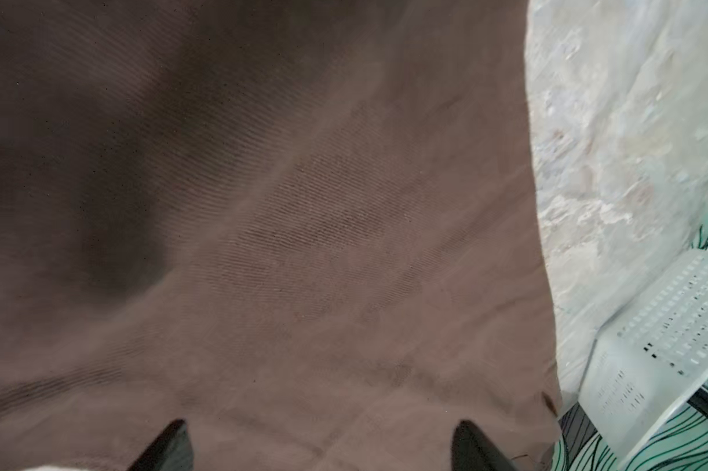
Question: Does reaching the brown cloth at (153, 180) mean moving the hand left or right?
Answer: left

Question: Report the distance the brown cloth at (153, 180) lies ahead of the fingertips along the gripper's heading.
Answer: 3.5 cm

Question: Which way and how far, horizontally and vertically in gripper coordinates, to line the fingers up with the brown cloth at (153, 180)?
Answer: left: 4.3 cm and up: 4.9 cm

